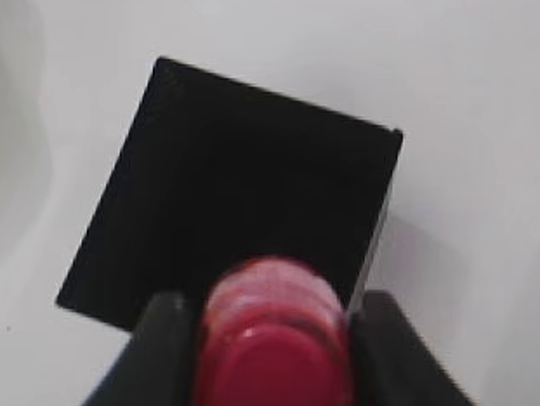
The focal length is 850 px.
Which is closer to the camera if you compare point 302,337 and point 410,89? Answer in a sentence.
Point 302,337 is closer to the camera.
Which has the larger depth value, point 202,240 or point 539,353? Answer in a sentence.
Point 539,353 is farther.
Between point 263,236 and point 18,160, which is at greater depth? Tell me briefly.
Point 18,160, by depth.
What depth would a depth sensor at the camera report for point 332,188? Tell me briefly.
Roughly 22.2 centimeters from the viewpoint.
how far is point 410,89 from point 302,337 in real life
Tell me briefly.
Estimated: 24.8 centimeters.
